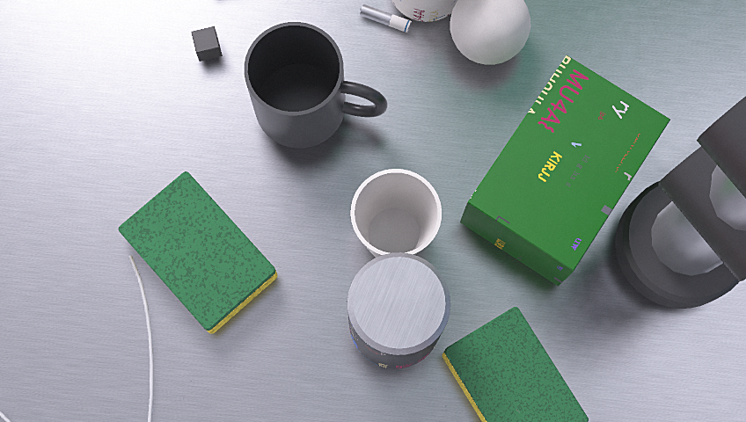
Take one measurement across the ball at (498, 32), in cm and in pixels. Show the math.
Real size ≈ 6.4 cm
Edges: (450, 32), (529, 32)
Size in pixels = 529 - 450 = 79 px
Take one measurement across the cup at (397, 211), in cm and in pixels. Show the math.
Real size ≈ 6.9 cm
Edges: (351, 215), (441, 209)
Size in pixels = sqrt((441 - 351)^2 + (215 - 209)^2) = 90 px
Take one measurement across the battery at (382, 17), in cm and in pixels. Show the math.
Real size ≈ 4.5 cm
Edges: (360, 9), (409, 27)
Size in pixels = sqrt((409 - 360)^2 + (27 - 9)^2) = 52 px
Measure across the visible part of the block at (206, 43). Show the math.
Real size ≈ 2.5 cm
Edges: (203, 29), (210, 58)
Size in pixels = sqrt((210 - 203)^2 + (58 - 29)^2) = 30 px
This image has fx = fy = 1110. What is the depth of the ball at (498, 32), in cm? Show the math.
Depth = focal length * real size / size in pixels = 1110 * 6.4 / 79 = 89.9 cm
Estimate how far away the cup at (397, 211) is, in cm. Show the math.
Depth = focal length * real size / size in pixels = 1110 * 6.9 / 90 = 85.1 cm
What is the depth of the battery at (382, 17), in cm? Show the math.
Depth = focal length * real size / size in pixels = 1110 * 4.5 / 52 = 96.1 cm
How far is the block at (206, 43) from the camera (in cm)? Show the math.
Depth = focal length * real size / size in pixels = 1110 * 2.5 / 30 = 92.5 cm
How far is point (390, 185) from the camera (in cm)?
86.8
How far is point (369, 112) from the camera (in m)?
0.905
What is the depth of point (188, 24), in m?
0.956
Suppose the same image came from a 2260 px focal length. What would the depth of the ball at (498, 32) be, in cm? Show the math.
Depth = focal length * real size / size in pixels = 2260 * 6.4 / 79 = 183.1 cm
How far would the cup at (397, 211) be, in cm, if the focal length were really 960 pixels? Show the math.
Depth = focal length * real size / size in pixels = 960 * 6.9 / 90 = 73.6 cm
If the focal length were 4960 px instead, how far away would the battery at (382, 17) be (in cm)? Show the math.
Depth = focal length * real size / size in pixels = 4960 * 4.5 / 52 = 429.2 cm
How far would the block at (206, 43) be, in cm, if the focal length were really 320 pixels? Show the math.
Depth = focal length * real size / size in pixels = 320 * 2.5 / 30 = 26.7 cm
